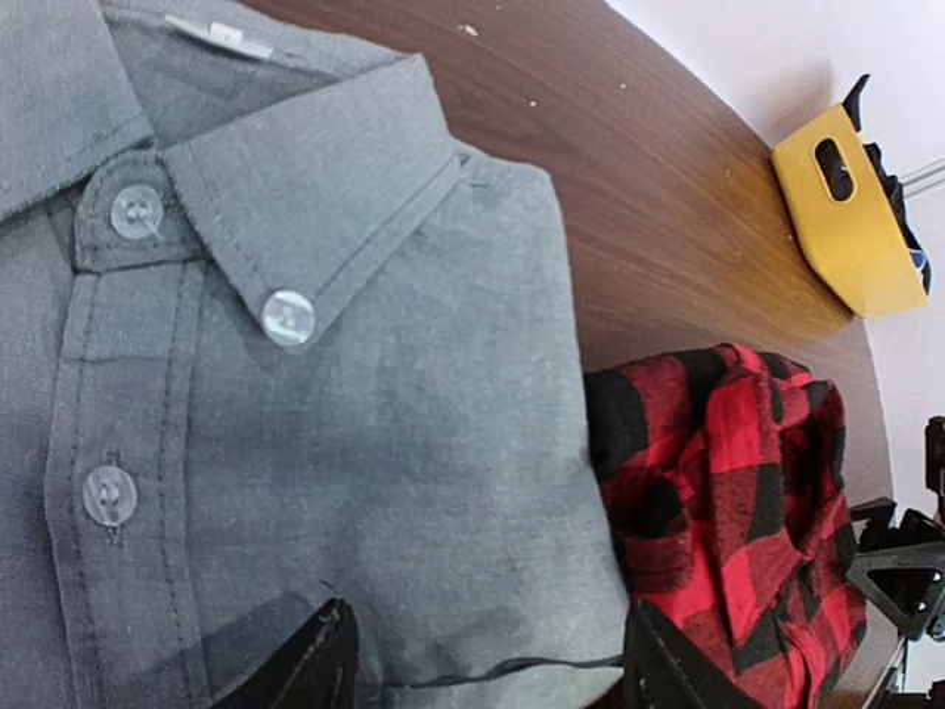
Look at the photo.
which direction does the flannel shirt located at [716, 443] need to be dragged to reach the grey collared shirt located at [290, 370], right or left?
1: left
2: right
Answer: 1
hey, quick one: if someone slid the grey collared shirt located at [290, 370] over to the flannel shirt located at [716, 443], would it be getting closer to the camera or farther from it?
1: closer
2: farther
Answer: 2
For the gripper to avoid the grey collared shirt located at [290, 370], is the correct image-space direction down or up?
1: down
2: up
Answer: 1
